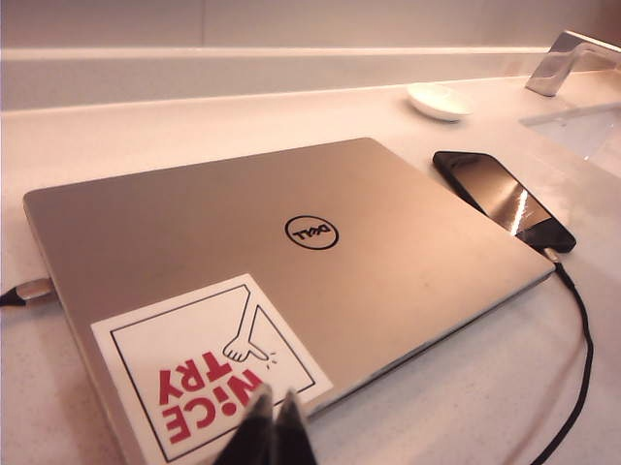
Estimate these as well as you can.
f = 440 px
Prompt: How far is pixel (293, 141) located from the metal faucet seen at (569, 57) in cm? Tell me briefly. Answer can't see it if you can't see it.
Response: A string stretched from pixel (293, 141) to the metal faucet seen at (569, 57) would measure 59.9 centimeters.

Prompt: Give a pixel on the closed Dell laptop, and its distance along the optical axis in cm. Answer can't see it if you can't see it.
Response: (281, 252), 29.7 centimeters

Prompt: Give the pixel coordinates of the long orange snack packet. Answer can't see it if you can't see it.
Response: can't see it

